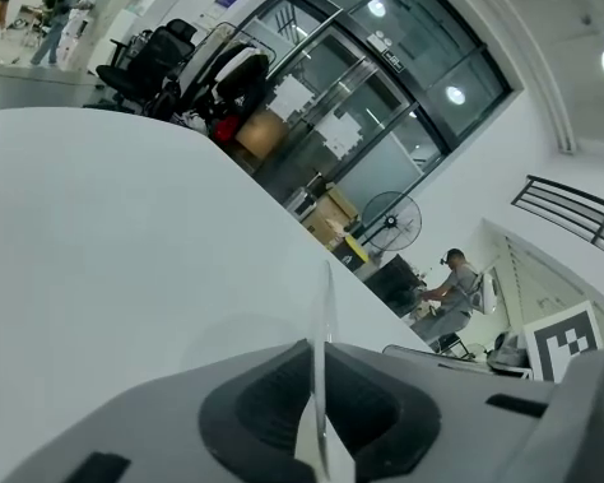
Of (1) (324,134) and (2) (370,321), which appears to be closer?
(2) (370,321)

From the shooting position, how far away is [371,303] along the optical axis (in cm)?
45.8

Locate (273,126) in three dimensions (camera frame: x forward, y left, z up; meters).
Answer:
(2.475, 0.407, 1.607)

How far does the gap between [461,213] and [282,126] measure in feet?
9.791

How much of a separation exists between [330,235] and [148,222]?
206.3 centimetres

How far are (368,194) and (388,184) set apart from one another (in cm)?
33.6

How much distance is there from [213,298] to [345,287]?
12.29 inches

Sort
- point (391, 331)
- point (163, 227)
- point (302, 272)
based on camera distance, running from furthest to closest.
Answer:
point (391, 331) → point (302, 272) → point (163, 227)

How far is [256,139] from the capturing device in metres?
2.557

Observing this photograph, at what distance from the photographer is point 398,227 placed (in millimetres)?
2620

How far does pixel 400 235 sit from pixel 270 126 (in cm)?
242.8

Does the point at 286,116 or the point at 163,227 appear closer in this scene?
the point at 163,227

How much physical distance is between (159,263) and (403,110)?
10.581 feet

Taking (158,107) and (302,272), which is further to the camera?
(158,107)

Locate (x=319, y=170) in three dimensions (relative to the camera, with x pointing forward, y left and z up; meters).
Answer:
(2.694, -0.244, 1.034)

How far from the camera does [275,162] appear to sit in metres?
2.678

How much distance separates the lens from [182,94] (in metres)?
2.197

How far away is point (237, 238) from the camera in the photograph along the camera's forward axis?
25.1 centimetres

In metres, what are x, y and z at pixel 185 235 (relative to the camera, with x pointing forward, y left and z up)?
(0.186, 0.122, 0.007)

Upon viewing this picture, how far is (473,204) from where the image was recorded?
7.828 ft

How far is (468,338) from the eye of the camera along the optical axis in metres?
3.428

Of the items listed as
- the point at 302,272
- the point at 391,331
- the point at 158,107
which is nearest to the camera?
the point at 302,272

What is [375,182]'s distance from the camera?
2.743 meters
